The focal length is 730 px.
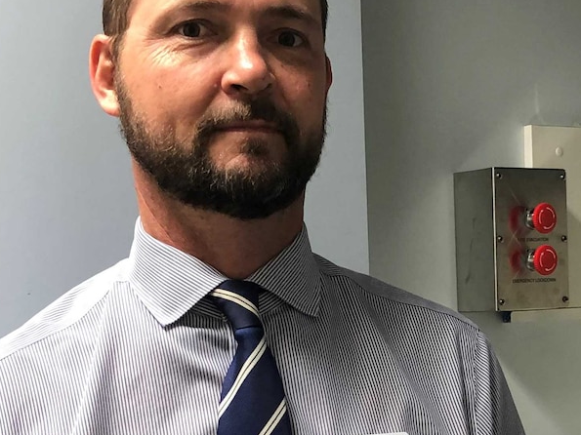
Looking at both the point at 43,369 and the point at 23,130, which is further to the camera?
the point at 23,130

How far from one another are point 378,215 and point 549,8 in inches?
24.2

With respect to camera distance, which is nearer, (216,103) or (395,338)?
(216,103)

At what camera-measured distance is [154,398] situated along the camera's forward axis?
751mm

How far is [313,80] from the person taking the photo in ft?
2.66

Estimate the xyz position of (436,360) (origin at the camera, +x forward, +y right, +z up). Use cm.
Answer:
(87, 17, -17)

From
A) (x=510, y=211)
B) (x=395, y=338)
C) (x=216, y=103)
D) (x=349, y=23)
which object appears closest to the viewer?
(x=216, y=103)

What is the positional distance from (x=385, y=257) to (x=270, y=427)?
71cm

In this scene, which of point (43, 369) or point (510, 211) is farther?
point (510, 211)

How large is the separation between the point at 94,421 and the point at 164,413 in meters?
0.07

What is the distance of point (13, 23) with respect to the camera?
95cm

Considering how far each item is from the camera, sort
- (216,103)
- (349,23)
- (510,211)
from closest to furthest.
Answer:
(216,103), (349,23), (510,211)

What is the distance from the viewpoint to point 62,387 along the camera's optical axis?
2.47 feet

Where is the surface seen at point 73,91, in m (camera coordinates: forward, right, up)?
(0.98, -0.29, 0.17)

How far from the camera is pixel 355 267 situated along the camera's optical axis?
113cm

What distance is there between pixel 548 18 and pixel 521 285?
58cm

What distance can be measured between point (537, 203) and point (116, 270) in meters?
0.90

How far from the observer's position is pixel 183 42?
2.49ft

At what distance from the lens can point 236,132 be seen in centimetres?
74

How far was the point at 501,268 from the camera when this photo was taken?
142 cm

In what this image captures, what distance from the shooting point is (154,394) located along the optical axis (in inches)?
29.7

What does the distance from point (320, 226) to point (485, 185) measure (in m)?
0.46

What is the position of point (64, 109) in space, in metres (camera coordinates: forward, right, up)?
(0.98, -0.30, 0.15)
